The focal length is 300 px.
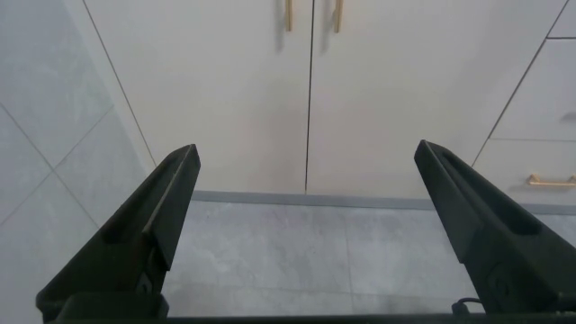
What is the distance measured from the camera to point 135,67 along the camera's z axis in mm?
605

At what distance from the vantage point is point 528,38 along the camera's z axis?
520 millimetres

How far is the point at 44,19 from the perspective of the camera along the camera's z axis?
1.590 ft

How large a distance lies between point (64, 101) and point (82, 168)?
137 mm

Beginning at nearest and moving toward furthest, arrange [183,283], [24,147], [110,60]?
[24,147]
[110,60]
[183,283]

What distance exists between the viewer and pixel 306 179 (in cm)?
82.3

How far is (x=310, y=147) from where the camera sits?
0.735 m

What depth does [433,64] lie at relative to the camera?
1.854 feet

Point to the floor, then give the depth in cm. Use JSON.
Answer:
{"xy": [297, 243], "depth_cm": 88.8}

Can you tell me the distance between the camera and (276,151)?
29.54 inches

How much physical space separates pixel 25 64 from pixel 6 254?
29.9 centimetres

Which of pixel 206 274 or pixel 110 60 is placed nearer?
pixel 110 60

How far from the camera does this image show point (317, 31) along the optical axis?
1.759ft

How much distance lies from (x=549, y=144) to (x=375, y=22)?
530mm

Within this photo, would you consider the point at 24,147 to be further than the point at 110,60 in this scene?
No

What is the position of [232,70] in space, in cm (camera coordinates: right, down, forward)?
(-11.2, -19.3, 59.9)

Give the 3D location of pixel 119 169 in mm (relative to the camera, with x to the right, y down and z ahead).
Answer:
(-408, 10, 707)

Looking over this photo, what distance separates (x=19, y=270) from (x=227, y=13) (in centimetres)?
55.3
